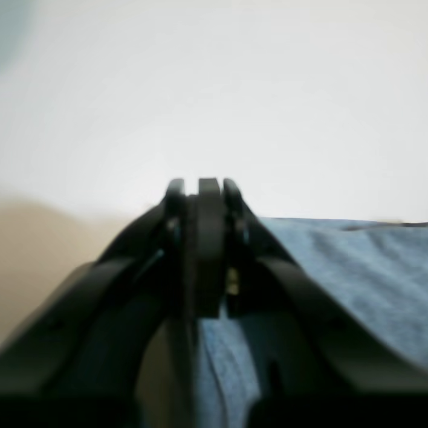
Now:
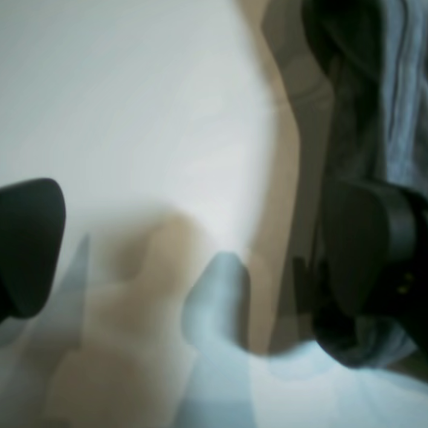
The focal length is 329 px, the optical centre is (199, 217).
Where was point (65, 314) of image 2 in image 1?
out of view
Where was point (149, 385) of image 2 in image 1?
out of view
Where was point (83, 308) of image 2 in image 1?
out of view
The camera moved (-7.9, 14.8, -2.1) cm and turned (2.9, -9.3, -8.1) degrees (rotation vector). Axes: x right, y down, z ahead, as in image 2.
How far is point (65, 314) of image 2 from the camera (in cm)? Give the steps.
In image 1: out of view, so can't triangulate
Depth ≈ 13.5 cm
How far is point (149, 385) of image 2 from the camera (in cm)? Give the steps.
In image 1: out of view, so can't triangulate
Depth ≈ 13.6 cm
